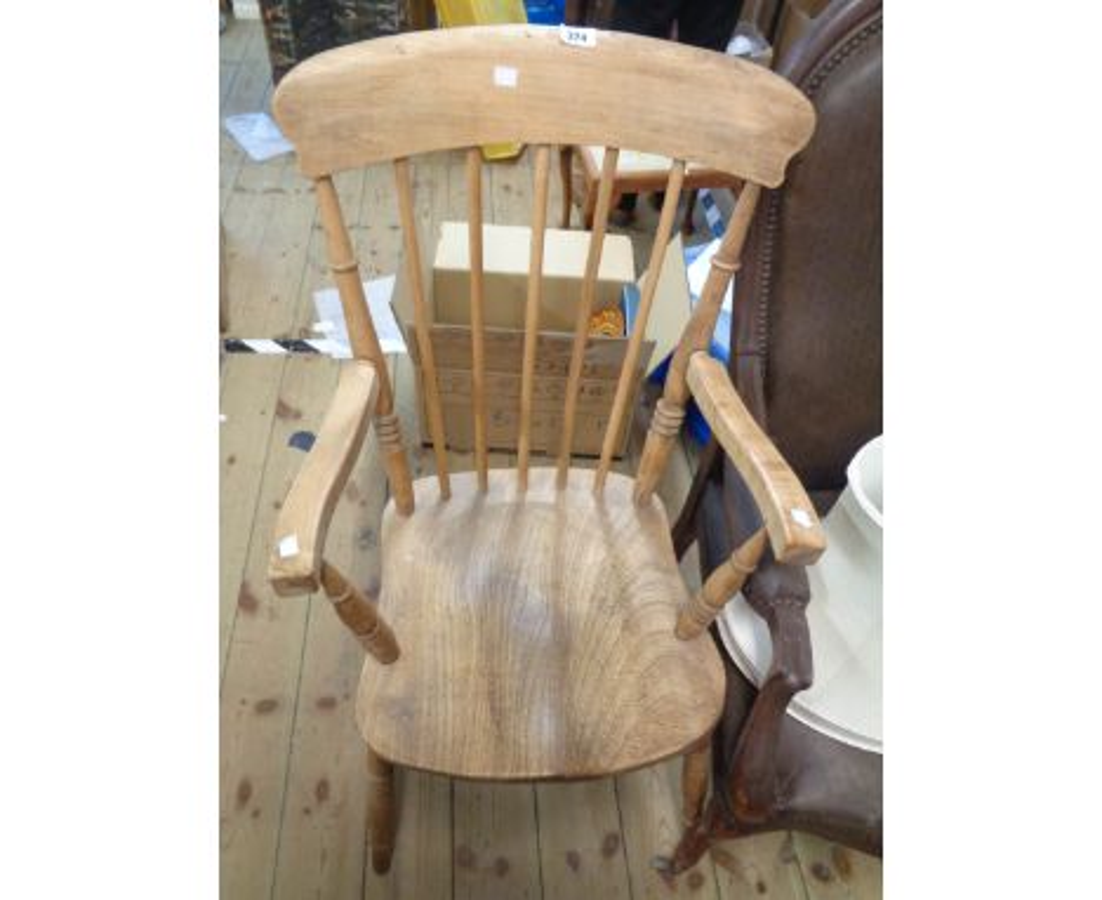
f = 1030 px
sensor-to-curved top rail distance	1.03 m
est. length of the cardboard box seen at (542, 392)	0.39 m
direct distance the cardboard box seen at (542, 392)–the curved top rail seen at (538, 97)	0.85 m
